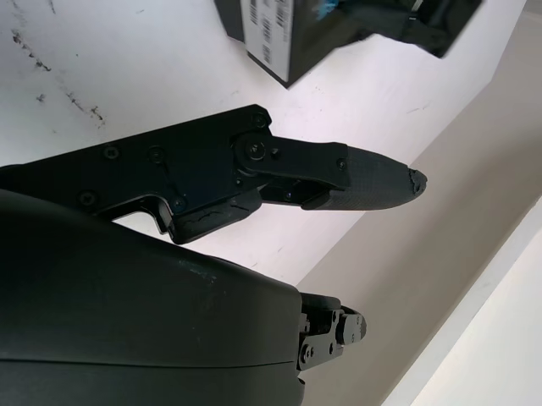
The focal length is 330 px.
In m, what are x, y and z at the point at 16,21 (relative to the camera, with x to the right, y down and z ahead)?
(-0.123, -0.086, 0.156)

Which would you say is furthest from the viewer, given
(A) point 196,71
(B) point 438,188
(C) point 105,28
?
(B) point 438,188

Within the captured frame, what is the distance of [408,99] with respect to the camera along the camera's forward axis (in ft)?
1.947

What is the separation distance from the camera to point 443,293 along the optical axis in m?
0.867

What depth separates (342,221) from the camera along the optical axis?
78.6cm

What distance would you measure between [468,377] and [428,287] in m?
0.219

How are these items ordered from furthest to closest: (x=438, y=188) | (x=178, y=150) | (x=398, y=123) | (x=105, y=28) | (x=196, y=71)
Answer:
(x=438, y=188)
(x=398, y=123)
(x=196, y=71)
(x=105, y=28)
(x=178, y=150)

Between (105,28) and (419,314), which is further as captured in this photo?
(419,314)

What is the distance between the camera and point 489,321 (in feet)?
2.495

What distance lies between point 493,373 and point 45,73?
0.925 m

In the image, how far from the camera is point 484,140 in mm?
987

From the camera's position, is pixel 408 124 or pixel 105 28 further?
pixel 408 124

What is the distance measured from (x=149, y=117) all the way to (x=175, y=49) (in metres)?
0.050

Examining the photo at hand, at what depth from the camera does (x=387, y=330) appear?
32.46 inches

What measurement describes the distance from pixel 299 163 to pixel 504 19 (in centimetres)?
90.4

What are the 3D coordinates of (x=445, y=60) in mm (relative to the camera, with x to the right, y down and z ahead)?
(312, -267, 613)

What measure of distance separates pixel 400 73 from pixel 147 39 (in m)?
0.414

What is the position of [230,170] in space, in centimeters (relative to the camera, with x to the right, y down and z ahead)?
(-1.2, -0.8, 8.2)

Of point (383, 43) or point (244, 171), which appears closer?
point (244, 171)

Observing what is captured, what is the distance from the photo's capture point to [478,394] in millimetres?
711

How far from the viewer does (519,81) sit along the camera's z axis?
104.3 centimetres

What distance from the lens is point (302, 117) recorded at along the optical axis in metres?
0.380

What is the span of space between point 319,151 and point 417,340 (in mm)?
882
